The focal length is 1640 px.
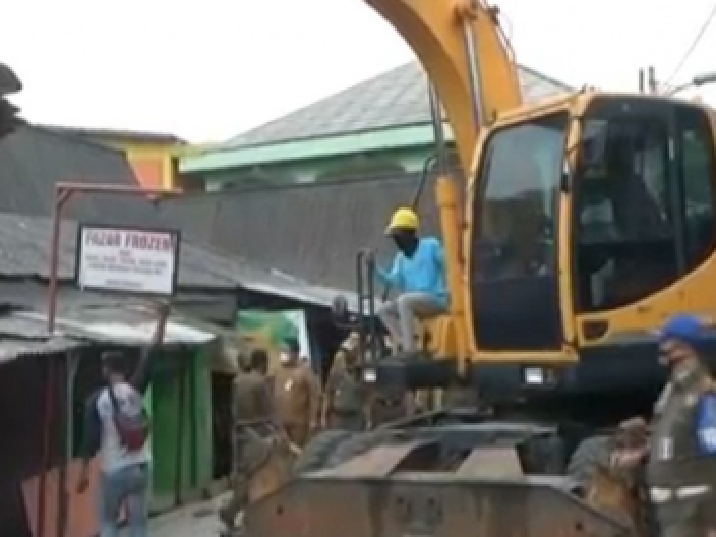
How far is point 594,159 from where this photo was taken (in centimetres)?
997

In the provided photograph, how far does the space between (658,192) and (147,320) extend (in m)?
7.90

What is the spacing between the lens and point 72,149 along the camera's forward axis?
24.9 metres

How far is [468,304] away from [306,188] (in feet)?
56.3

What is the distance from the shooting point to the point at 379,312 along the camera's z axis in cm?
1138

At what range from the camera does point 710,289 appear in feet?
34.0

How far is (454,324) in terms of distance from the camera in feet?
35.4

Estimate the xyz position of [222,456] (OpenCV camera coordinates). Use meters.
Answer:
(-1.59, 2.22, 19.33)

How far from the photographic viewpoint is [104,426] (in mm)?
11776

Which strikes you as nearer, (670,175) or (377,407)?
(670,175)

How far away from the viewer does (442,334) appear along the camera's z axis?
10804mm

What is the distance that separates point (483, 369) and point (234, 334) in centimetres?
951

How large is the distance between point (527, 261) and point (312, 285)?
50.1 feet

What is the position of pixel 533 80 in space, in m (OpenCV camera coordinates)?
(3.60, -3.85, 33.53)

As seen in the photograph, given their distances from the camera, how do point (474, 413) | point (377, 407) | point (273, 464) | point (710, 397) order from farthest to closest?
point (377, 407) > point (474, 413) > point (273, 464) > point (710, 397)

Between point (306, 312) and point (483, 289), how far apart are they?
11450 mm

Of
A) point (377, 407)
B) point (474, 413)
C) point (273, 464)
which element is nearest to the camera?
point (273, 464)

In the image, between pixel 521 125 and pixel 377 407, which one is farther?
pixel 377 407

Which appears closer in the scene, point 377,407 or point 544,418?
point 544,418

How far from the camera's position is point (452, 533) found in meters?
8.81

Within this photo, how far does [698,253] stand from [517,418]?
1678mm

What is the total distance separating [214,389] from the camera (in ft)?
62.8

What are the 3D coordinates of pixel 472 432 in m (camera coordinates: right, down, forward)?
(0.72, 1.03, 10.33)
